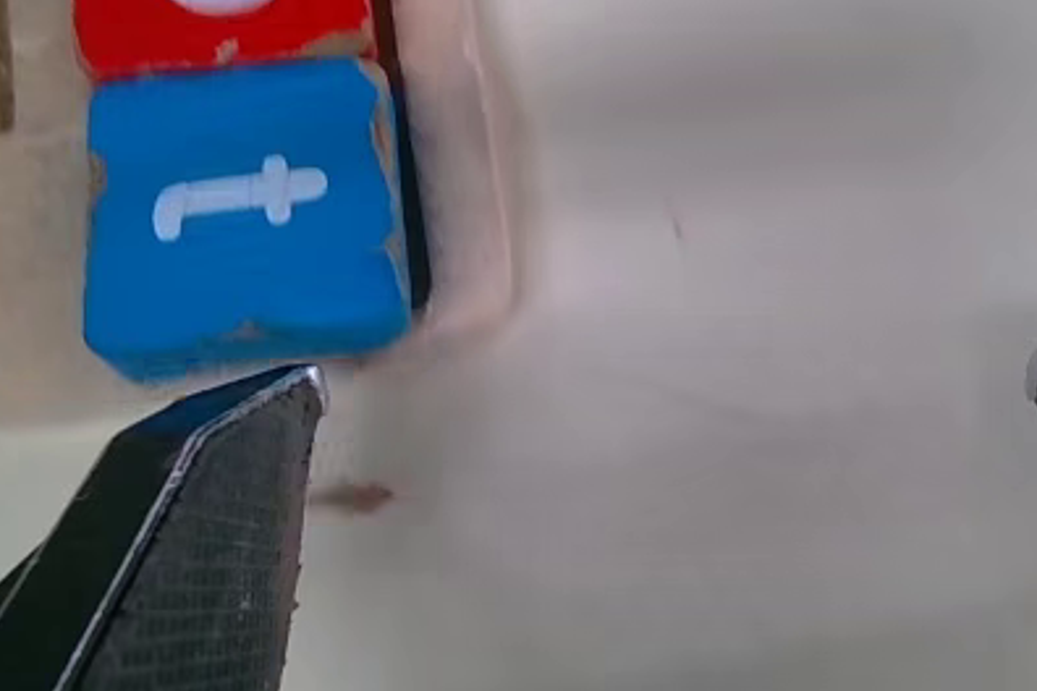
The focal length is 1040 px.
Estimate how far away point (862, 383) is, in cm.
12.1
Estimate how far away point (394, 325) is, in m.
0.105
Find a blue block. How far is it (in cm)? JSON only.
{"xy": [247, 239], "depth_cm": 10.5}
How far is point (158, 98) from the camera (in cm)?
10.9
